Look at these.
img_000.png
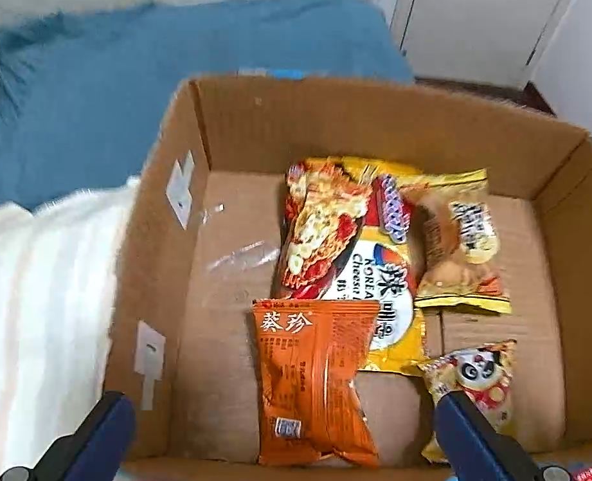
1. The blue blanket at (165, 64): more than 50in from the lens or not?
No
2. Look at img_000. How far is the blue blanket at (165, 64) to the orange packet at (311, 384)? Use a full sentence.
In the real scene, the blue blanket at (165, 64) and the orange packet at (311, 384) are separated by 31.5in, point to point.
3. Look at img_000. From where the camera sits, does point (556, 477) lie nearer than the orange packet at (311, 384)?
Yes
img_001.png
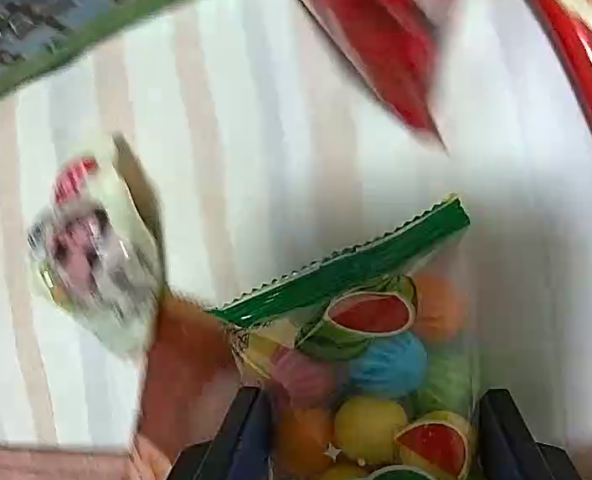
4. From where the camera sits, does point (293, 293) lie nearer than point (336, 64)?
Yes
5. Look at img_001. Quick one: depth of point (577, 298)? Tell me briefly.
Point (577, 298) appears at a camera distance of 4.8in.
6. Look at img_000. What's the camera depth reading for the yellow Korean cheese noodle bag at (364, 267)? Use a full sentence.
The z-distance from the camera to the yellow Korean cheese noodle bag at (364, 267) is 8.6in.
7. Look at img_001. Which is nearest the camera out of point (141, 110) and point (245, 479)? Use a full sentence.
Out of point (141, 110) and point (245, 479), closest to the camera is point (245, 479).
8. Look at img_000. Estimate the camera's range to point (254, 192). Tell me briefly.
The distance from the camera to point (254, 192) is 10.7in.
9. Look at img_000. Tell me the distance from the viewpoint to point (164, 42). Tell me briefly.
The distance from the camera to point (164, 42) is 32.1in.
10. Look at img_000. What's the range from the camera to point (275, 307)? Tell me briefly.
Point (275, 307) lies at roughly 8.1in from the camera.
